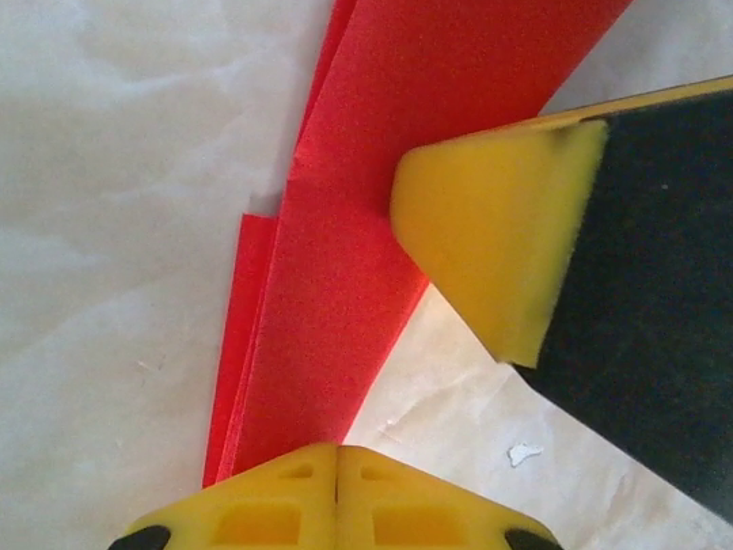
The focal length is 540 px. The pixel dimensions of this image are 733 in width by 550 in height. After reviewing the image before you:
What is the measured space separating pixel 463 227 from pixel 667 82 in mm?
121

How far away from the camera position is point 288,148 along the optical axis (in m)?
0.09

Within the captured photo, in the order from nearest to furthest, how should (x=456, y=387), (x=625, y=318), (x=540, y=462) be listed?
(x=625, y=318) < (x=456, y=387) < (x=540, y=462)

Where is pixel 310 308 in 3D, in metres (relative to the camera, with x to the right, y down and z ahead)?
(-0.010, 0.006, 0.093)

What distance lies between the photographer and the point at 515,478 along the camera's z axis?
15.3 centimetres

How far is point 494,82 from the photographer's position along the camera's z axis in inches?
4.26

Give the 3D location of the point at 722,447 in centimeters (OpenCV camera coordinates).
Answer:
(4.0, 2.0, 6.3)

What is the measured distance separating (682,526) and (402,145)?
0.26 meters

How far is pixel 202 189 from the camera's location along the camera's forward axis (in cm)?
7.9

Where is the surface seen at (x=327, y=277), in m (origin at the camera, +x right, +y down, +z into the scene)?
(-0.007, 0.000, 0.094)

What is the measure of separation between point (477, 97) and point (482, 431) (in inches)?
3.22

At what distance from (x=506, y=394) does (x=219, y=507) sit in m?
0.09

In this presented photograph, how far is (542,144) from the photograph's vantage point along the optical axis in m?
0.06

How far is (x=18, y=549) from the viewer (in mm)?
72

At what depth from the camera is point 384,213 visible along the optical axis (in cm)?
9.8

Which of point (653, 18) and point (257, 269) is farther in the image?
point (653, 18)

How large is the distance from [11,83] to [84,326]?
3.2 centimetres

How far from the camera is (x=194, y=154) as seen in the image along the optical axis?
0.253ft

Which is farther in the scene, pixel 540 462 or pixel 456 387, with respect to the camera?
pixel 540 462

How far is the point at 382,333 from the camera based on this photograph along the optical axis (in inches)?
4.16

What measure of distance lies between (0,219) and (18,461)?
1.32 inches

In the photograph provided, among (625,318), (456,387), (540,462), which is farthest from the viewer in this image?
(540,462)
